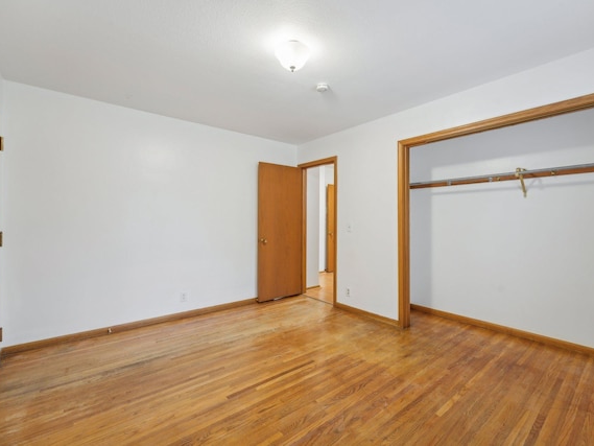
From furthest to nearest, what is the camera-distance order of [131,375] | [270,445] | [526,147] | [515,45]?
[526,147], [131,375], [515,45], [270,445]

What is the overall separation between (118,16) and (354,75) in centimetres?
177

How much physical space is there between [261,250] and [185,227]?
1.15 meters

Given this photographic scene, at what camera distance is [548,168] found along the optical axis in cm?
273

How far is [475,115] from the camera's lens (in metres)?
2.63

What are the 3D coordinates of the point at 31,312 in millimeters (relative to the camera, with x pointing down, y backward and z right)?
(877, -2831, -2583)

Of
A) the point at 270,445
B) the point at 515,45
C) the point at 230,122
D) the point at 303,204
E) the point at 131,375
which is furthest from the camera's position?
the point at 303,204

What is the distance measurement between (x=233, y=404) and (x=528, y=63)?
137 inches

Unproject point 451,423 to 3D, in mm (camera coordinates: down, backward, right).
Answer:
(1258, -1708, 973)

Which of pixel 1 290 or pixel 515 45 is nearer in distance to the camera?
pixel 515 45

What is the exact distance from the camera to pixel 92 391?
2145 mm

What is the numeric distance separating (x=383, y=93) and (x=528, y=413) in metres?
2.84

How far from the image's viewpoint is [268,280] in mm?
4377

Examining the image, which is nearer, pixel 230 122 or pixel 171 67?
pixel 171 67

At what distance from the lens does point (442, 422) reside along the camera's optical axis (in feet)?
5.64

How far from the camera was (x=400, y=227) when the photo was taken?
322cm

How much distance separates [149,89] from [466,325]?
4.39 meters

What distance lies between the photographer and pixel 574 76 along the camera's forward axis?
81.5 inches

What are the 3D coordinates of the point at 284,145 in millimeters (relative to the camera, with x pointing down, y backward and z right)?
(-1303, -4708, -201)

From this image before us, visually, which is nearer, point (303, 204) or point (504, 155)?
point (504, 155)

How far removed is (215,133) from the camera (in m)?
3.96

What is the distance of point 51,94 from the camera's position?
2.92 meters

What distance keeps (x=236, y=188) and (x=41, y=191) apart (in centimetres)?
211
